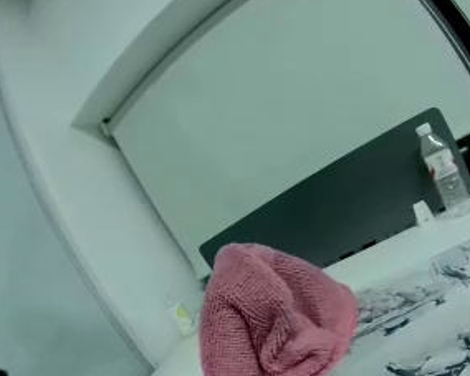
* **the pink cloth at pixel (266, 325) observed depth (cm):** 8.1
* **the spot at (138, 341) vs the spot at (55, 153) closest:** spot at (138, 341)
* **the spot at (222, 85) distance from viewpoint (cm):** 95.4
* **the spot at (141, 320) z distance from camera (cm):** 73.8
* **camera-to-spot at (382, 126) distance (cm):** 75.9
